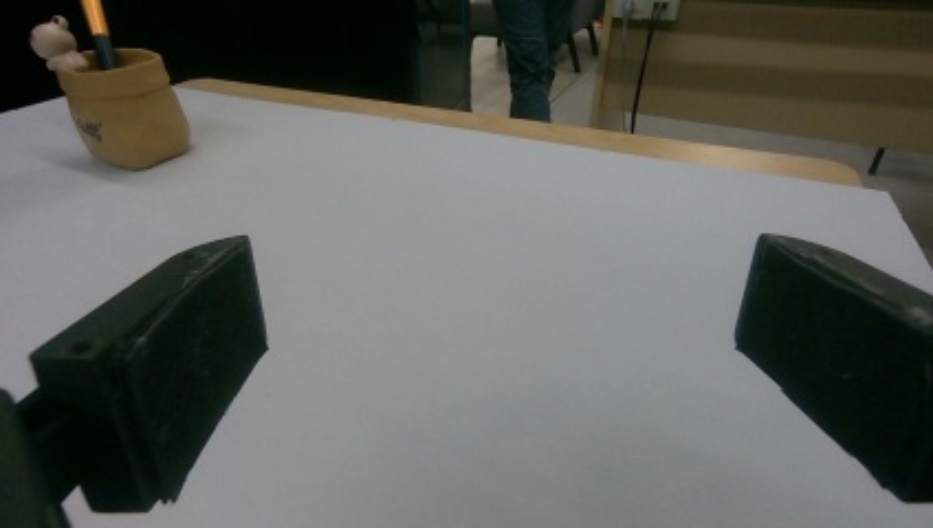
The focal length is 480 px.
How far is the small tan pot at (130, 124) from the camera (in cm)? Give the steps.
Real size ≈ 7.7 cm
Opposite edges: (75, 126), (169, 88)
Apparent size = √((169 - 75)² + (126 - 88)²) = 101 px
Distance from the camera = focal length · real size / apparent size = 480 · 7.7 / 101 = 36.6 cm
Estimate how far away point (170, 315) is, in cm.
6.6
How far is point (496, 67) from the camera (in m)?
3.19
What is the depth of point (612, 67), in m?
1.47
